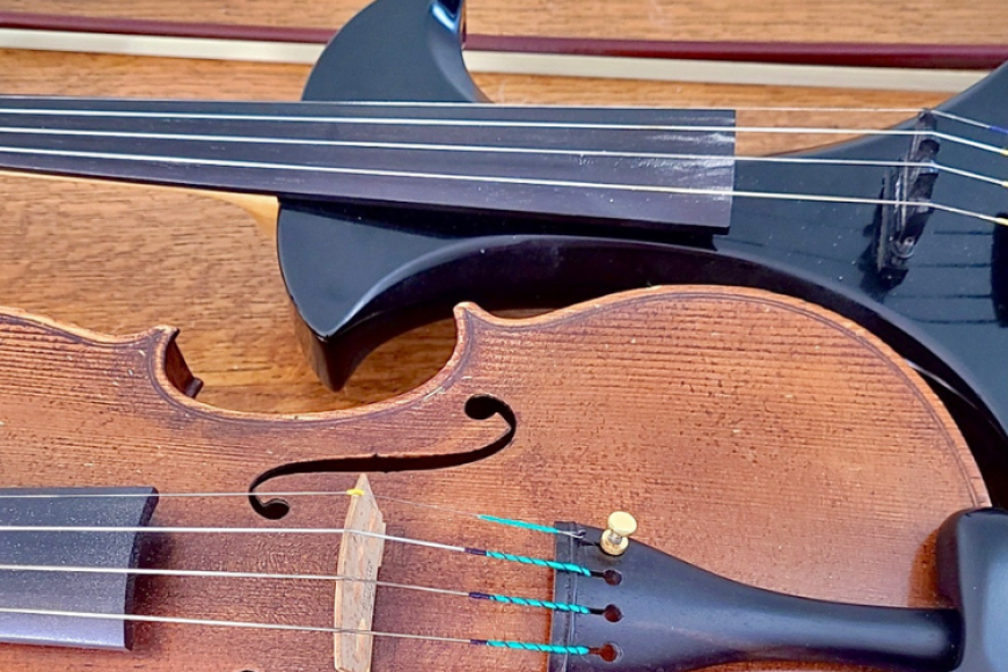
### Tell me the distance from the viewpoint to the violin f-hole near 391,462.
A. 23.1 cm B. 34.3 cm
B

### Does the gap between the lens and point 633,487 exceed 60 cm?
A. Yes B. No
B

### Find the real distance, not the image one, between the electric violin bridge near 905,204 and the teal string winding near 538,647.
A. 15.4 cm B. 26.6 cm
A

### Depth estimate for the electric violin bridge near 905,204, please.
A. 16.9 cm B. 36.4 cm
B

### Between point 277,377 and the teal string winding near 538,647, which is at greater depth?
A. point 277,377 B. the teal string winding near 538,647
A

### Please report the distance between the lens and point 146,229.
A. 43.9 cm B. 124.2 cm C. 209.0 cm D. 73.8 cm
A

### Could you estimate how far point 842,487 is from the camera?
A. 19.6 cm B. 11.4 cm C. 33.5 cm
C

